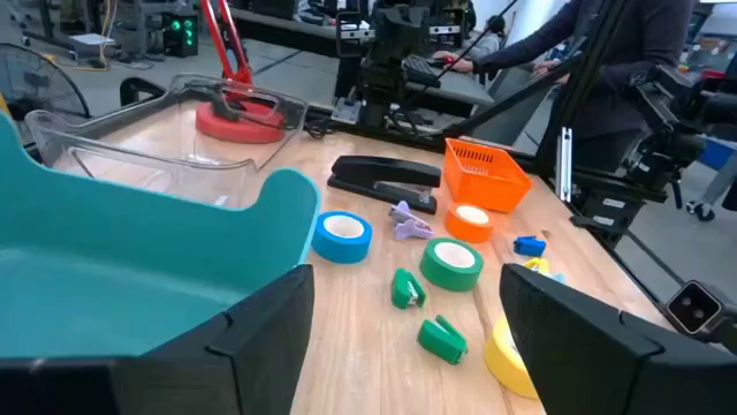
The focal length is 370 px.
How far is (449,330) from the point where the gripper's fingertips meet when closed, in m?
0.213

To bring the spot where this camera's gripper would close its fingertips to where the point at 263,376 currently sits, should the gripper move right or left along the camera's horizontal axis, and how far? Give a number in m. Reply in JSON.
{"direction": "left", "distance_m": 0.031}

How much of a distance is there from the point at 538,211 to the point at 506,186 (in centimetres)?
10.3

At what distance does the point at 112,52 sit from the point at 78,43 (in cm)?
32.6

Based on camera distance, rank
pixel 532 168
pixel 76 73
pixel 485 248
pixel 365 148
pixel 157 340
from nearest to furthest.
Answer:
pixel 157 340 < pixel 485 248 < pixel 365 148 < pixel 532 168 < pixel 76 73

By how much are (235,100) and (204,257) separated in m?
0.371

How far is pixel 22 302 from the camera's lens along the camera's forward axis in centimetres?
25.8

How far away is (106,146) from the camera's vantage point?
28.2 cm

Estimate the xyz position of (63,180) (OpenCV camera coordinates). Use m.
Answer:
(-0.237, -0.024, 0.284)

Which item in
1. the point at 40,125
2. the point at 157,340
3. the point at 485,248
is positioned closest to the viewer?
the point at 157,340

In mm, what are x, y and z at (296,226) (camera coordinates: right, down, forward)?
(-53, 11, 263)

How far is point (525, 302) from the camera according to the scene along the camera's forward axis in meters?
0.092

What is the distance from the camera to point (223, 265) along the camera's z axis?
317 mm

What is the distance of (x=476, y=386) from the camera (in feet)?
0.916

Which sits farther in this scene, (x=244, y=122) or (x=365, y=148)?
(x=365, y=148)

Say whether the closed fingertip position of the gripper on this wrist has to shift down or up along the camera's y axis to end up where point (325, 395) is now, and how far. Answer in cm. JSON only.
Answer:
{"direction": "down", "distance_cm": 10.4}

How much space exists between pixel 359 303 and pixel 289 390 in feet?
0.819

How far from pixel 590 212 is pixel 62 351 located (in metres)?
0.883

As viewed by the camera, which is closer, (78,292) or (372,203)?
(78,292)

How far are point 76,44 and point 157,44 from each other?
927 mm

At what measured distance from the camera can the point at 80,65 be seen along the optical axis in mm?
3524

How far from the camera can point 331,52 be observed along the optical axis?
1.018 meters

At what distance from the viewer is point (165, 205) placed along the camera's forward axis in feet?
0.977

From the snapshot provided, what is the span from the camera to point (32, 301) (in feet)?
0.853

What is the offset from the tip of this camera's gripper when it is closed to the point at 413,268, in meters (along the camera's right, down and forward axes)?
(0.035, 0.041, 0.287)

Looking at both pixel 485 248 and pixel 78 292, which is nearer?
pixel 78 292

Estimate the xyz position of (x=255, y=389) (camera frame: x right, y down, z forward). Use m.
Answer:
(-0.021, 0.032, 0.067)
